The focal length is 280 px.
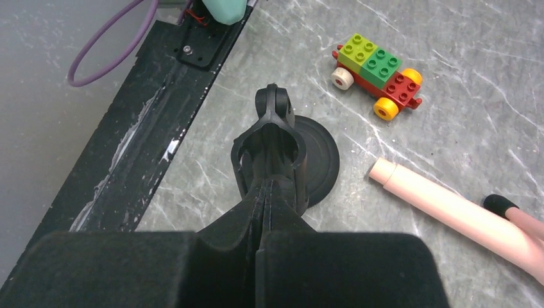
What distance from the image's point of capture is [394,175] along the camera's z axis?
0.294 metres

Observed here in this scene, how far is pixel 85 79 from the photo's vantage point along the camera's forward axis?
14.88 inches

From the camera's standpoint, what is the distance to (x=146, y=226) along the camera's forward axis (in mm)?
338

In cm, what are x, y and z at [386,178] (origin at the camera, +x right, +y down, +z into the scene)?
(11.7, 2.7, 29.8)

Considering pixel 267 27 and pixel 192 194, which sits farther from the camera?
pixel 267 27

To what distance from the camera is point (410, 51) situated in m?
0.358

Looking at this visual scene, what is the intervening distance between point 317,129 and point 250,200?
0.766 feet

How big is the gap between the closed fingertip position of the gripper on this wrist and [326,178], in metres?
0.179

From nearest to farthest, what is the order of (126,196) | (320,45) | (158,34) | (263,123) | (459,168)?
1. (263,123)
2. (459,168)
3. (126,196)
4. (320,45)
5. (158,34)

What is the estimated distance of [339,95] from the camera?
0.353 m

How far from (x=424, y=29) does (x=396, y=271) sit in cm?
41.8

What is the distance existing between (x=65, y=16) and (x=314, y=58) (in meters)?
0.398

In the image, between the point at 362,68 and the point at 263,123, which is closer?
the point at 263,123

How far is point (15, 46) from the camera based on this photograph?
43.0 cm

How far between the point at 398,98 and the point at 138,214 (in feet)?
1.113

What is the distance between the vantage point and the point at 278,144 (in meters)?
0.156

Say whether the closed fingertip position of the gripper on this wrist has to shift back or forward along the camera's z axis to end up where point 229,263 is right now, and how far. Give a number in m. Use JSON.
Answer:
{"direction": "back", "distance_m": 0.103}

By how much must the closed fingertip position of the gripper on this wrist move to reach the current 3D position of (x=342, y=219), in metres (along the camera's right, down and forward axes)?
(0.079, 0.056, 0.165)

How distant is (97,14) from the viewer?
42.8 centimetres

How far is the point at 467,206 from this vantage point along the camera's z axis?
27.5 cm

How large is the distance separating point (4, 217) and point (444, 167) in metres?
0.550

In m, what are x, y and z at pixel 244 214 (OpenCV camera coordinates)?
(-0.011, 0.021, 0.096)

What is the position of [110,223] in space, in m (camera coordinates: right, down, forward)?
(-0.207, 0.088, 0.342)

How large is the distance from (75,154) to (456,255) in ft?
1.570

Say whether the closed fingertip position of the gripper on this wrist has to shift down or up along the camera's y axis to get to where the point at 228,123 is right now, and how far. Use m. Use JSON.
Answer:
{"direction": "up", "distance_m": 0.056}

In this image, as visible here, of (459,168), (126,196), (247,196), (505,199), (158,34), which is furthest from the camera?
(158,34)

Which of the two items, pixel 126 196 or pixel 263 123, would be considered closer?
pixel 263 123
